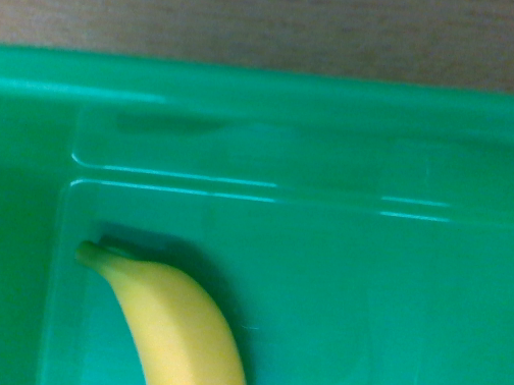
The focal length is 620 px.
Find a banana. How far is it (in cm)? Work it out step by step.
Location: (184, 339)
Edge pixels: (137, 347), (218, 310)
Apparent size = sqrt((218 - 137)^2 + (347 - 310)^2) = 89 px
Physical size ≈ 3.5 cm
Depth = focal length * physical size / apparent size = 620 * 3.5 / 89 = 24.4 cm
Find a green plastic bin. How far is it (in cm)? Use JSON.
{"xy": [373, 230], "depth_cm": 26.6}
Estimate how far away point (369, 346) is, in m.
0.269
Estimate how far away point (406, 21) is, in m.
0.266
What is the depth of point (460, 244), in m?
0.265
